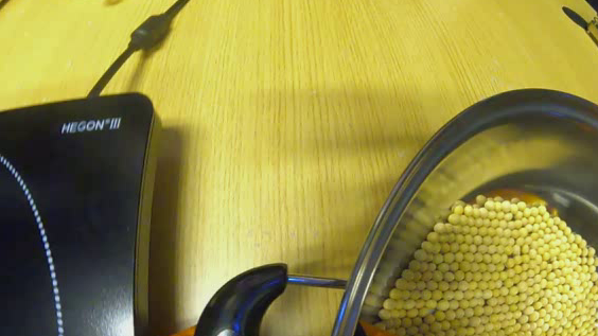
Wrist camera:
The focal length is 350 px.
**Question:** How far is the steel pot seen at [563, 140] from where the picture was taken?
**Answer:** Close to 152 mm.

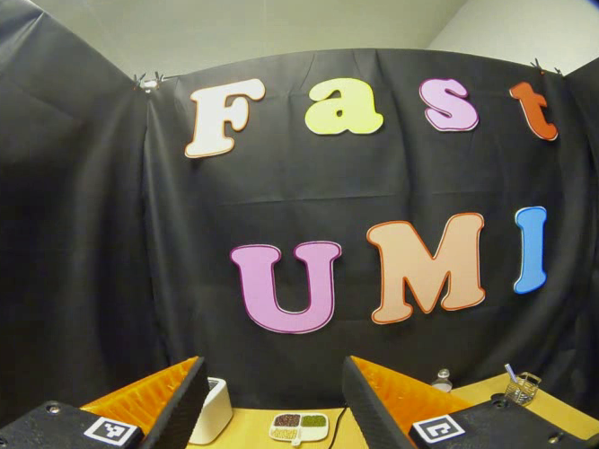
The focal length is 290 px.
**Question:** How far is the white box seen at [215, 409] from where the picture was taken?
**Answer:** Close to 566 mm.

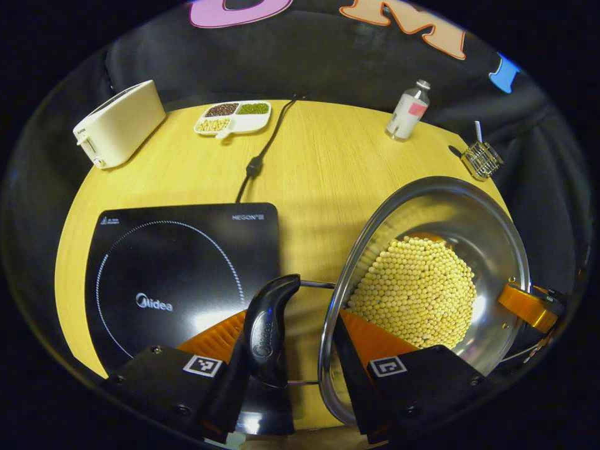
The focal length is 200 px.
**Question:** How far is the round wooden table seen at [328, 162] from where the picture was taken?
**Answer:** Close to 324 mm.

